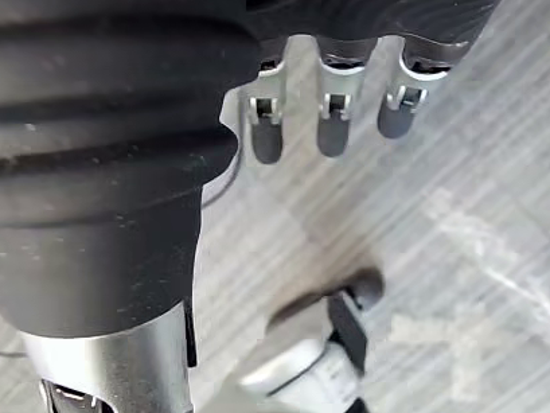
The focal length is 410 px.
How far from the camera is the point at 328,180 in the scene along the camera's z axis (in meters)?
0.60

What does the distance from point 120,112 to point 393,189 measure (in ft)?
1.88

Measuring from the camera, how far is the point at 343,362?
29.6 cm

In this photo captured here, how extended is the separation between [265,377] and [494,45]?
520mm

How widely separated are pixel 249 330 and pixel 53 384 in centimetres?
60.3

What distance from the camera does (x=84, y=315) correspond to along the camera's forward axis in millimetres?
61

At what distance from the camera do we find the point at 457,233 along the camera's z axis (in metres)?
0.58

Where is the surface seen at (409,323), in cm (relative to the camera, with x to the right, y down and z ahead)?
(20.6, 17.9, 60.6)

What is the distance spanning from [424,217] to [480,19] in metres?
0.52

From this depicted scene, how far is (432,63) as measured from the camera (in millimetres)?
127

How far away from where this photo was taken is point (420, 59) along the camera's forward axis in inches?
4.93

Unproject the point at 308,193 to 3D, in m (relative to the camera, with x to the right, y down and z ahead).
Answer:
(0.051, -0.019, 0.611)

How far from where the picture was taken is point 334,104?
18.7 cm

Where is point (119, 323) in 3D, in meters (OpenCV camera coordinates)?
(-0.024, 0.019, 0.064)

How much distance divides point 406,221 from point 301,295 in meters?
0.19

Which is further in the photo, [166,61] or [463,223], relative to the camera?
[463,223]

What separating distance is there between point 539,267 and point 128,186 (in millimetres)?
659

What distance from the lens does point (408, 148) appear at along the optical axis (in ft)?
1.91

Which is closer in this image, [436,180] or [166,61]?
[166,61]

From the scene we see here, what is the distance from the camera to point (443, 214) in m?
0.58
